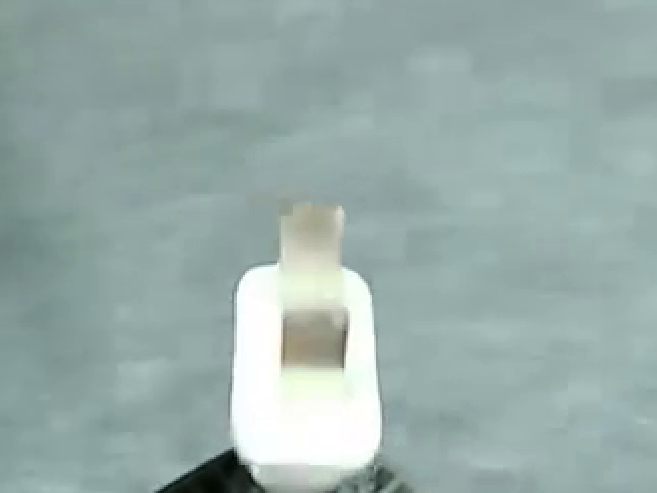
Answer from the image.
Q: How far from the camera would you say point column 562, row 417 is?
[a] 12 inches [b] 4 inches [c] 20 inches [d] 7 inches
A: [d]
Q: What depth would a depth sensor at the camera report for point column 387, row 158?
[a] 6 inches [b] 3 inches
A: [a]
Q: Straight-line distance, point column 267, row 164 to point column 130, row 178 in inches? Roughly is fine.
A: 1 inch.
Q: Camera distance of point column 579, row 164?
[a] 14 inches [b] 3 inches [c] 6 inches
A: [c]
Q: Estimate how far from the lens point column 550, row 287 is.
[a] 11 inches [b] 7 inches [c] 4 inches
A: [b]
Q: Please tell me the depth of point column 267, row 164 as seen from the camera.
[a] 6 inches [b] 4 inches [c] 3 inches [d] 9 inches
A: [a]
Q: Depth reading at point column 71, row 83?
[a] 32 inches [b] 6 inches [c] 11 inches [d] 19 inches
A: [b]
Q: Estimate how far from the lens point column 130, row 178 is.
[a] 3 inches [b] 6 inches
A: [b]
